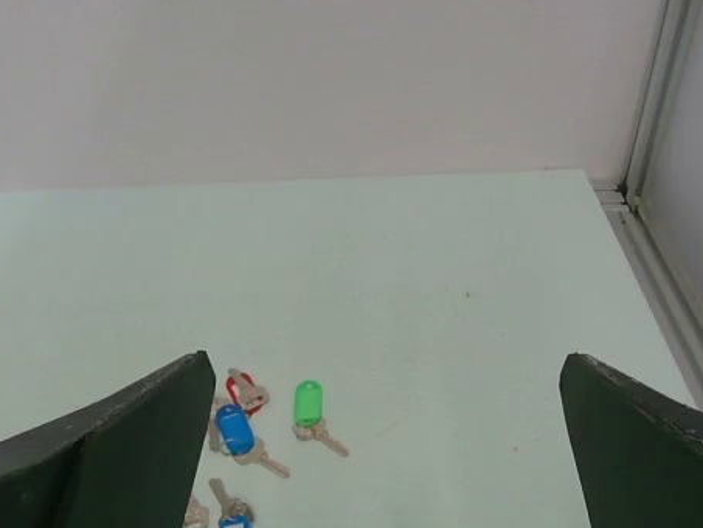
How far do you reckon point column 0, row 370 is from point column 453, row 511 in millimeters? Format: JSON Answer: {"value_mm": 423}
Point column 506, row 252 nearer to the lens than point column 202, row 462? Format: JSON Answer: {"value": false}
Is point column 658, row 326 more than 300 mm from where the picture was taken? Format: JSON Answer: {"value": true}
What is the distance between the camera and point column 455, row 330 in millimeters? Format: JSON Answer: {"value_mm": 555}
